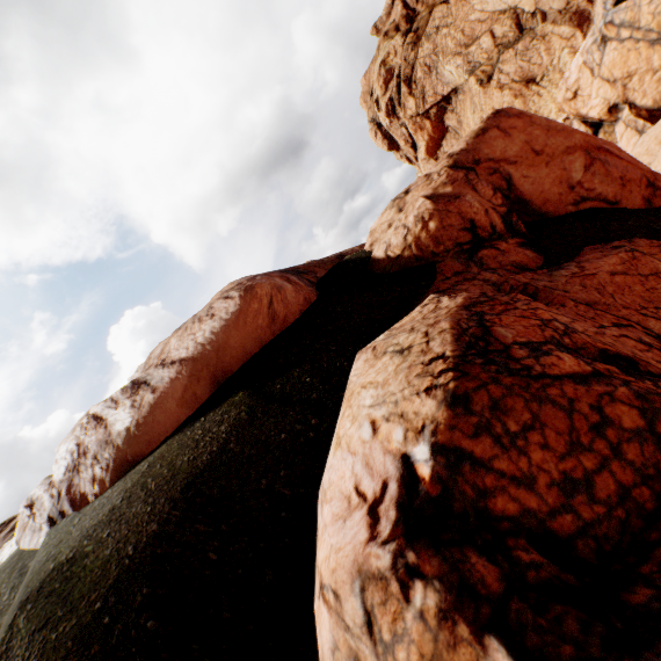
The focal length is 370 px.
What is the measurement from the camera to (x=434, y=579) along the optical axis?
224 centimetres

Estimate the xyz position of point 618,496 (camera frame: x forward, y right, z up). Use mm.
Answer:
(2510, 1915, -1103)

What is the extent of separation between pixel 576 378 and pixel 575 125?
29955 mm

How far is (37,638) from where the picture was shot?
3.63m

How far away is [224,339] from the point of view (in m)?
6.44

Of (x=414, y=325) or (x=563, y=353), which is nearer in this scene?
(x=563, y=353)

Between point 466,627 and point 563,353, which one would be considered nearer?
point 466,627

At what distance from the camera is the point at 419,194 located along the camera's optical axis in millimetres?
7751

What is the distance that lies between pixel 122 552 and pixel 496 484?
3.93 m

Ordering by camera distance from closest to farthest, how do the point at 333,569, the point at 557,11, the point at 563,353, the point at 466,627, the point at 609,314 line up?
the point at 466,627, the point at 333,569, the point at 563,353, the point at 609,314, the point at 557,11

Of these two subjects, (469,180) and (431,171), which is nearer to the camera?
(469,180)

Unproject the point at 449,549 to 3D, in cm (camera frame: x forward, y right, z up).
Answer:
(237, 75, -138)

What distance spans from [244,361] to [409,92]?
38.8 metres

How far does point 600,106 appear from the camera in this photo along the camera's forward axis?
21.2m

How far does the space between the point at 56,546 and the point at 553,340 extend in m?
6.31

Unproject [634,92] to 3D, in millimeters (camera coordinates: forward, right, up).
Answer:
(19640, 16108, 12632)

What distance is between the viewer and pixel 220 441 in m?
4.82

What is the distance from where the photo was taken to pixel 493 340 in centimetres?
329

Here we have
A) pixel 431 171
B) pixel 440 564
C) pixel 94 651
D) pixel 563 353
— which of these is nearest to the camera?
pixel 440 564

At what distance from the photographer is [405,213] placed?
7.60 meters

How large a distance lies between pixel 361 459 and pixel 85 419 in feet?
20.3

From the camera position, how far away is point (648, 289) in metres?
4.99

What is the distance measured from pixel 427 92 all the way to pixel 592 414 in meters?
39.9
